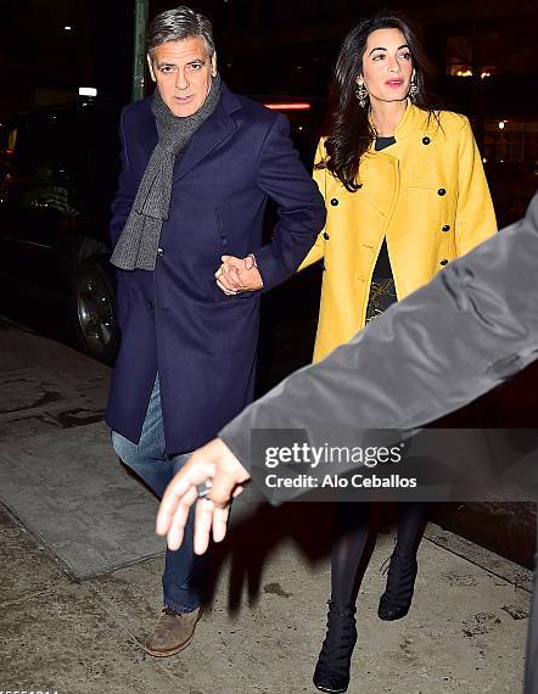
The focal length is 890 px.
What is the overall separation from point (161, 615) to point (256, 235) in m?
1.41

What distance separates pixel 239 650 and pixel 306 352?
4947 mm

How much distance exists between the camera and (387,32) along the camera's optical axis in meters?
3.11

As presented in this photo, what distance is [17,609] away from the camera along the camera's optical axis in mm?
3367

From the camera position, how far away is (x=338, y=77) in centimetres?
328

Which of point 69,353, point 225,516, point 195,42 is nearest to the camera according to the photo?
point 225,516

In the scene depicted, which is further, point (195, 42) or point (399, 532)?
point (399, 532)

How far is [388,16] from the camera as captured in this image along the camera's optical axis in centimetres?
313

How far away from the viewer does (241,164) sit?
2.99 metres

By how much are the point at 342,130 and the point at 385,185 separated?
0.95 ft

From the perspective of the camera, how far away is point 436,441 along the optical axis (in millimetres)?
3498

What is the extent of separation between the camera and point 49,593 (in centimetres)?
349

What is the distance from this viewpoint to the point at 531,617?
137 cm

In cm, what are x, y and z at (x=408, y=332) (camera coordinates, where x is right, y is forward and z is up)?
(23, 146, 2)

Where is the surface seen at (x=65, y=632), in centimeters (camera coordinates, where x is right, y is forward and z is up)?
(-74, 323, -103)

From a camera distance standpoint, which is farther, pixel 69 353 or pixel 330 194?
pixel 69 353

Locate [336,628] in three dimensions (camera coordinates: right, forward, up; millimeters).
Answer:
(229, 3040, -957)

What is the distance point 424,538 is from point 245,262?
1.73 m

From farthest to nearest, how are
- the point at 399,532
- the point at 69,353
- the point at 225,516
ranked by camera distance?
the point at 69,353 → the point at 399,532 → the point at 225,516

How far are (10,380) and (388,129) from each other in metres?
3.96

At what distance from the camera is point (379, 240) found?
3.12m

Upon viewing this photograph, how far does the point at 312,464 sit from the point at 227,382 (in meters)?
1.60
